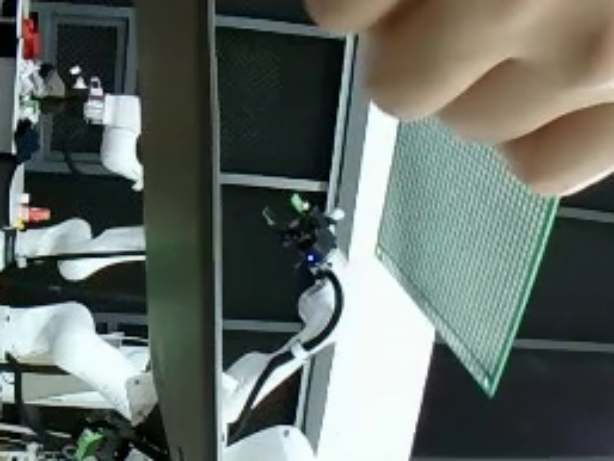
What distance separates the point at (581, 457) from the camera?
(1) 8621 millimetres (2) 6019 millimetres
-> 2
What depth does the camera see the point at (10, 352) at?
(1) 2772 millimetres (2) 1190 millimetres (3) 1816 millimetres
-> 3
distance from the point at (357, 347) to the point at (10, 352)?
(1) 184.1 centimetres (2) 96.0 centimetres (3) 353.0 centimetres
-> 3
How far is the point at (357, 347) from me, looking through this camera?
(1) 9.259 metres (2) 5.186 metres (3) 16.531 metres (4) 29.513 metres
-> 2
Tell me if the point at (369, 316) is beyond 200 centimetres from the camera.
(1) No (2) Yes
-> 2
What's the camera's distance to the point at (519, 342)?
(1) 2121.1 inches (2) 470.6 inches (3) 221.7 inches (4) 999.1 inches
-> 3
